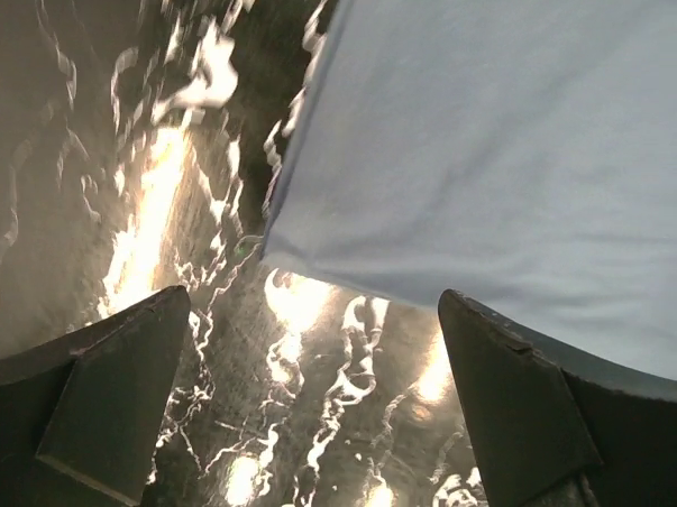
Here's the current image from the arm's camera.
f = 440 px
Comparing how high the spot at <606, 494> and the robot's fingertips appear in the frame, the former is lower.
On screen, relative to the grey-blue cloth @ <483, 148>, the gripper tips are lower.
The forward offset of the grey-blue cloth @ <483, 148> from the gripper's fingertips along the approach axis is 13 cm.
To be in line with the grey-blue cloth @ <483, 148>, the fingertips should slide 10 cm to the right.
